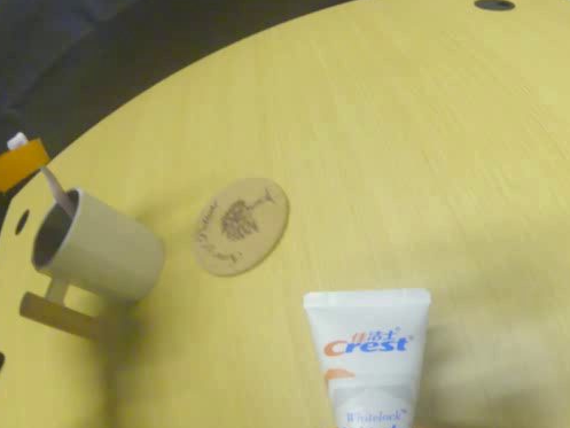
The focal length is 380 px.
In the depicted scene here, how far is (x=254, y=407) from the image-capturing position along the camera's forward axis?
0.21 metres

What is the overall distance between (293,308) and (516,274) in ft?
0.48

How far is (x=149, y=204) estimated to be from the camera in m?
0.39

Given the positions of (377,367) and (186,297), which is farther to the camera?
(186,297)

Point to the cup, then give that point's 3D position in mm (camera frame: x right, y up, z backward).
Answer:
[96, 246], at (-147, -19, -259)

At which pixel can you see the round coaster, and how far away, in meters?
[240, 224], 0.298 meters

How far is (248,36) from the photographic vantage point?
0.55 meters

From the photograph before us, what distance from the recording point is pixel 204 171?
371 mm

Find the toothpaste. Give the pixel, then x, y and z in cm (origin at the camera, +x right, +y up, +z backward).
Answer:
(369, 371), at (2.7, -5.9, -10.9)

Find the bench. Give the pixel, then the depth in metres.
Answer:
(556,210), 0.187 metres

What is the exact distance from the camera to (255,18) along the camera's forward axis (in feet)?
1.71

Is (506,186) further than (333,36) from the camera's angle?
No

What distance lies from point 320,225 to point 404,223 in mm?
61

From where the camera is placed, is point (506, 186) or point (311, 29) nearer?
point (506, 186)

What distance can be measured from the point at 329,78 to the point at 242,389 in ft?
1.11

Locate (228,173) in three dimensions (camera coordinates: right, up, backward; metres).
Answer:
(-0.054, 0.044, -0.349)

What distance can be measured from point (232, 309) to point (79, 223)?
0.14 meters

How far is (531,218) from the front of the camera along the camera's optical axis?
19.3cm

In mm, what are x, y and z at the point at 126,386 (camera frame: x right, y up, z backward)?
(-153, -160, -278)

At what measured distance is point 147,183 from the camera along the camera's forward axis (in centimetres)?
41.9

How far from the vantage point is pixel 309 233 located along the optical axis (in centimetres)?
26.6
